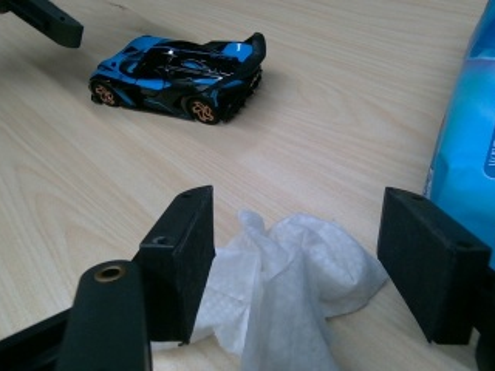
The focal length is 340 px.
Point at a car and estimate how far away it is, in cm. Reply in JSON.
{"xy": [187, 81], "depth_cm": 22.7}
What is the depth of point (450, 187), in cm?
11.0
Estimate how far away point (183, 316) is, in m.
0.075
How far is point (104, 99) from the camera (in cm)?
26.2
